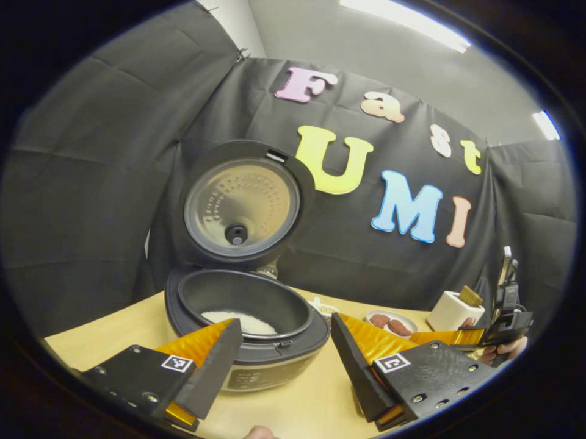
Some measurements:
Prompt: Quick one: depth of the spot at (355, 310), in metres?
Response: ~0.722 m

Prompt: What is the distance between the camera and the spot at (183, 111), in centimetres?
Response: ~74.2 cm

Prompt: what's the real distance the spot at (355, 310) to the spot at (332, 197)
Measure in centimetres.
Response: ~58.6 cm

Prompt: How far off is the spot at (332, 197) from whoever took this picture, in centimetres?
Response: ~88.0 cm

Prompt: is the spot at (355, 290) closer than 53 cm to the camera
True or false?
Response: False

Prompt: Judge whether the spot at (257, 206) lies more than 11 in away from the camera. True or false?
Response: True

